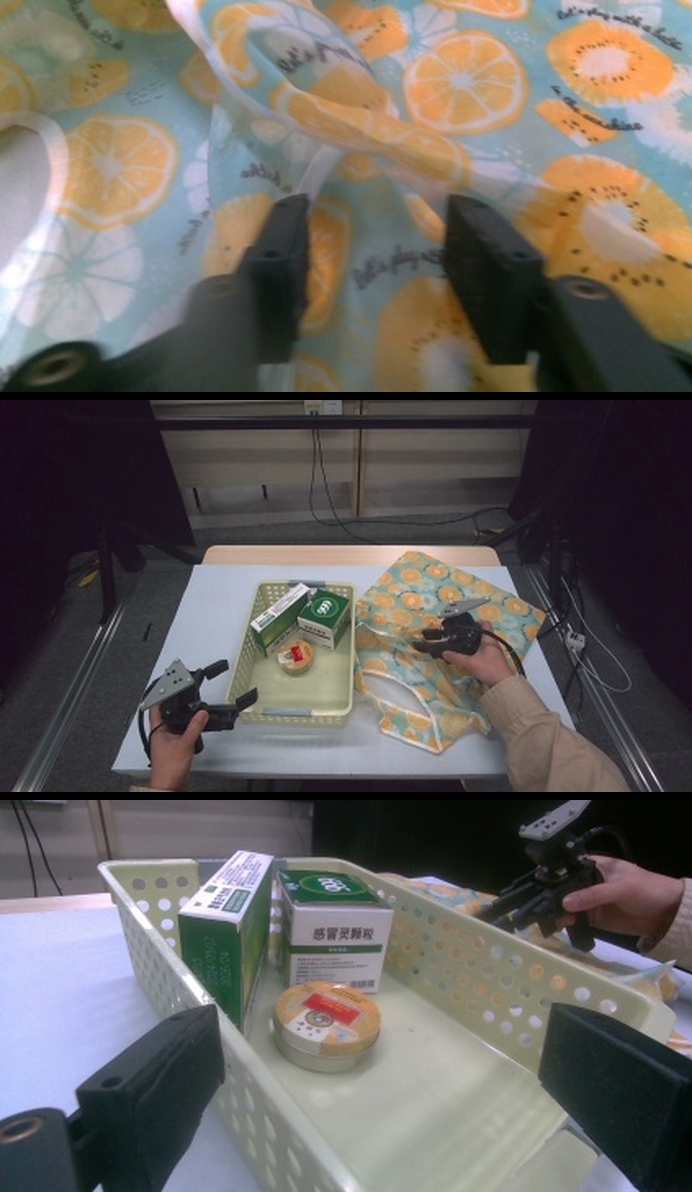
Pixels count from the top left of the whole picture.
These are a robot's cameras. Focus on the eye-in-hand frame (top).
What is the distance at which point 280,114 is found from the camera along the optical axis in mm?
110

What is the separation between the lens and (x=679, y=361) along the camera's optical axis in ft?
0.198

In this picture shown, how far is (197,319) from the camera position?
63 millimetres

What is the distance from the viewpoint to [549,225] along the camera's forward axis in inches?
4.04

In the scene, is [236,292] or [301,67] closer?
[236,292]

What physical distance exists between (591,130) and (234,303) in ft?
0.431

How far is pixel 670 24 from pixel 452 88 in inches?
3.44

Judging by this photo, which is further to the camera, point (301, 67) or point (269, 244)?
point (301, 67)

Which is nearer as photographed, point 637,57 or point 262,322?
point 262,322

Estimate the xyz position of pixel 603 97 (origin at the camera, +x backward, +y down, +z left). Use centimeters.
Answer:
(-14.0, -3.6, -9.4)

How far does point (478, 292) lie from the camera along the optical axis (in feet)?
0.275

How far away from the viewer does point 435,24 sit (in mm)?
176

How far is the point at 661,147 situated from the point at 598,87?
0.106 feet

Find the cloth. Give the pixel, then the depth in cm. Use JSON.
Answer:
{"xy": [499, 78], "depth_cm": 15.6}

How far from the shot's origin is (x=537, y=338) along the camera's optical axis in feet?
0.244

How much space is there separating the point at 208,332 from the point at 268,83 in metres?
0.071

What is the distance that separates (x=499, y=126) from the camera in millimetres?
141

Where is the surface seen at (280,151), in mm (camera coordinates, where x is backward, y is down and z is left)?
(-135, -16, 23)
